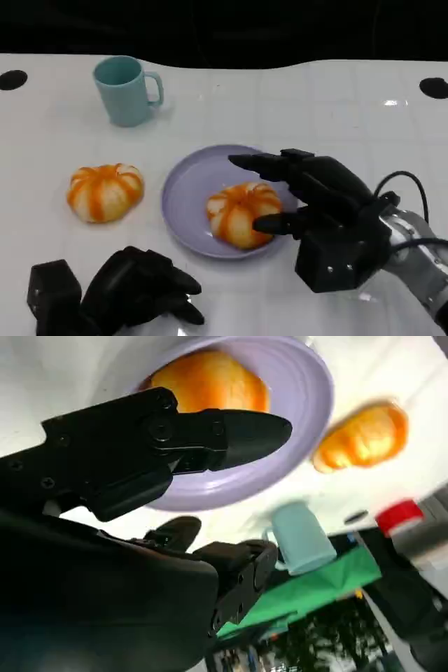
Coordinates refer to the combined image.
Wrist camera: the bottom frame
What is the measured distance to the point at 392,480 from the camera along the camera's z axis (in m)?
0.49

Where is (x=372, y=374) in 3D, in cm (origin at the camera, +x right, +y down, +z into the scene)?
(13.8, -12.3, 25.3)

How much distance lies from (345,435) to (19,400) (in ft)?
0.94

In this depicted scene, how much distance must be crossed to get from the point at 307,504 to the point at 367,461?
17.0 centimetres

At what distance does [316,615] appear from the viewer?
14.334 feet

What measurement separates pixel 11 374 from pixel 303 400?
21.1 cm

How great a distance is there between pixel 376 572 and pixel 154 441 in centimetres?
112.2

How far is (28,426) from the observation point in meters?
0.18

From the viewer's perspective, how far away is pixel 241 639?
1.20 metres

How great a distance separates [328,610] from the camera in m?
4.34

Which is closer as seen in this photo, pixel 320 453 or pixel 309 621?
pixel 320 453

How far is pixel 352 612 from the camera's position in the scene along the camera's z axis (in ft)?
13.95

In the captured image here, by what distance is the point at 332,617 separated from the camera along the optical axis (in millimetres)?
4301

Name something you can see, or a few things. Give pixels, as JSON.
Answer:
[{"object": "plate", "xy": [294, 420]}]

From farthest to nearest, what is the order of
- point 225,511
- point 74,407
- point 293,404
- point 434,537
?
point 434,537 → point 225,511 → point 293,404 → point 74,407

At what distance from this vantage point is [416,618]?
3.699ft

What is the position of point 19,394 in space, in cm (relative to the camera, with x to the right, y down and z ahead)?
(-12.5, -6.9, 16.7)

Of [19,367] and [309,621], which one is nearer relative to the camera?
[19,367]
